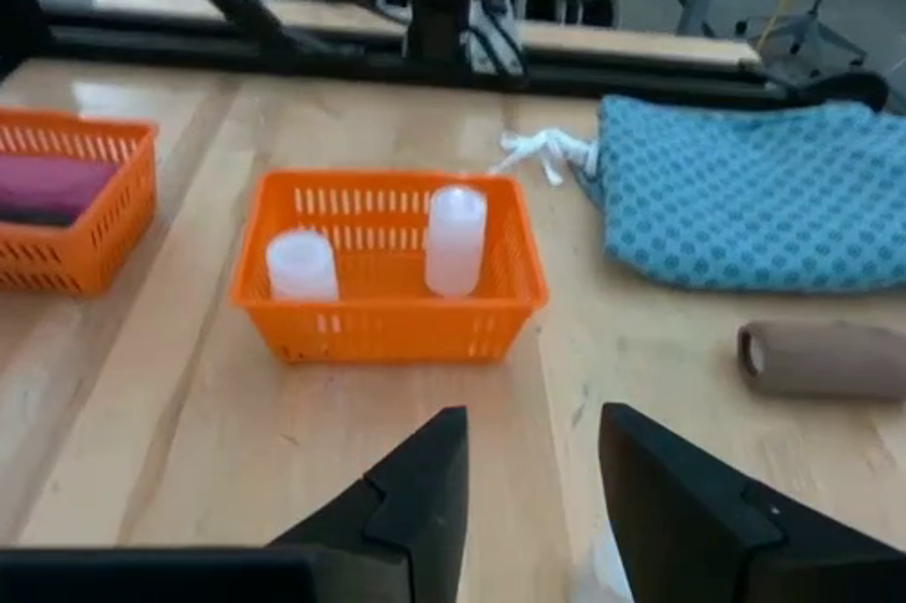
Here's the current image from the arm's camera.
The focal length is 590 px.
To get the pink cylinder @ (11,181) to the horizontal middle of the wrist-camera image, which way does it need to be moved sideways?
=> right
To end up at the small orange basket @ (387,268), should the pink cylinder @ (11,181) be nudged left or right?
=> right
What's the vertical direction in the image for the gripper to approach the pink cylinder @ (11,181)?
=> up
